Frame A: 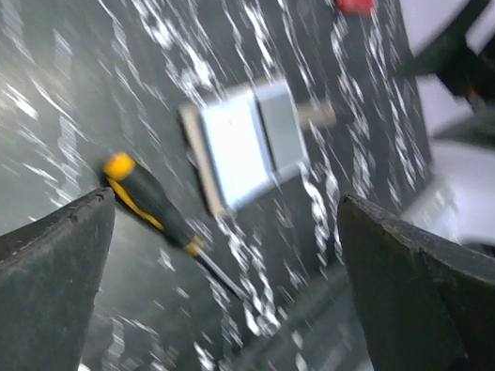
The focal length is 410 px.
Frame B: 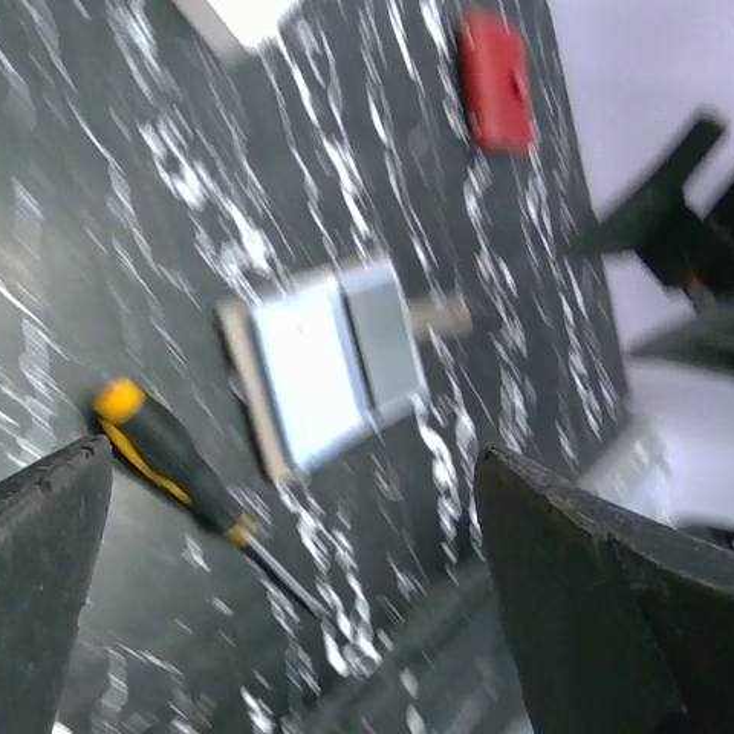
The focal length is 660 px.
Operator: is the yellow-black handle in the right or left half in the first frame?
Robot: Left
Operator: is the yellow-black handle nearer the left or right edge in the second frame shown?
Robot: Left
